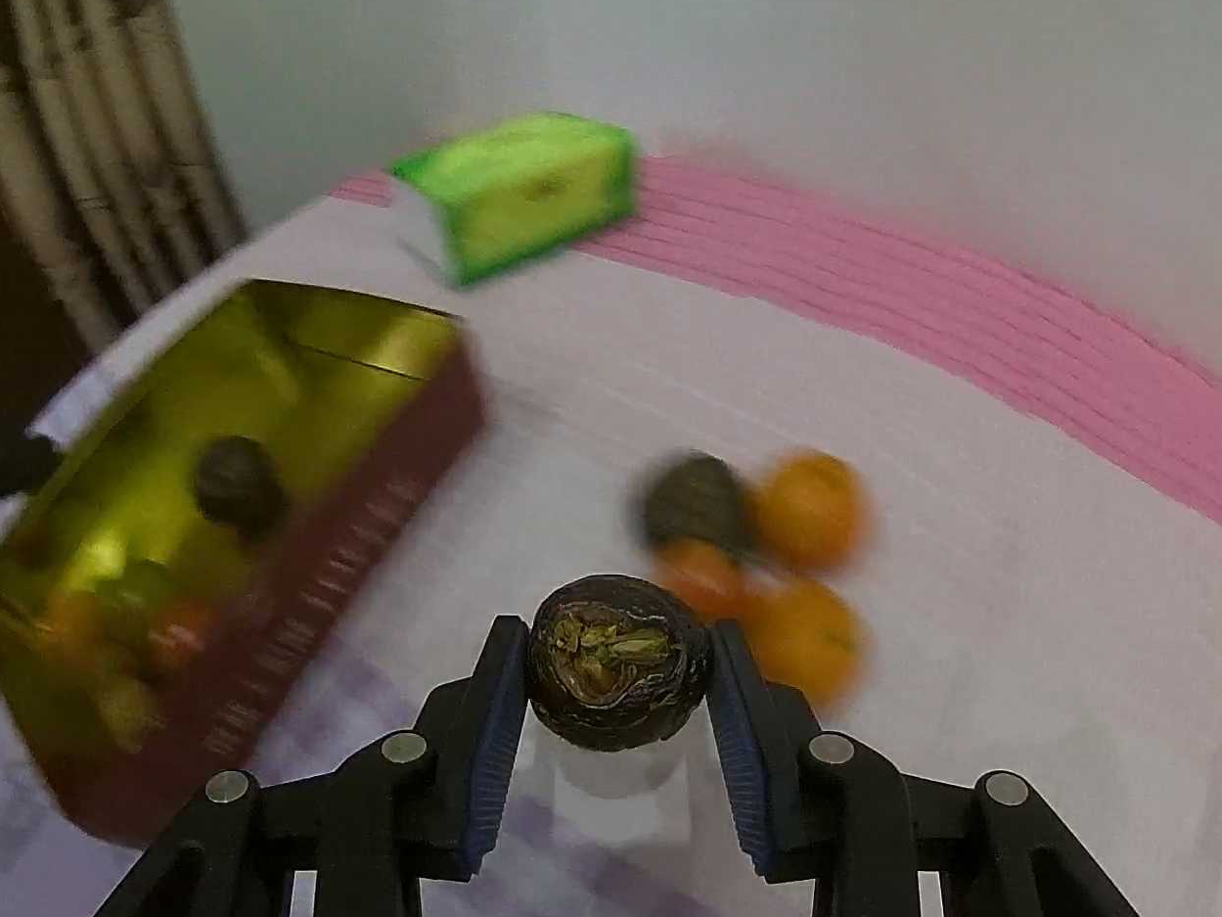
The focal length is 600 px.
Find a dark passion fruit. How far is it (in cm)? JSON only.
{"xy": [620, 659], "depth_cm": 10.4}
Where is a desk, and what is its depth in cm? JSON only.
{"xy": [955, 441], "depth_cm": 22.9}
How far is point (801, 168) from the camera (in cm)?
36.9
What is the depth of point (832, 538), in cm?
17.9
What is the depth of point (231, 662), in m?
0.148
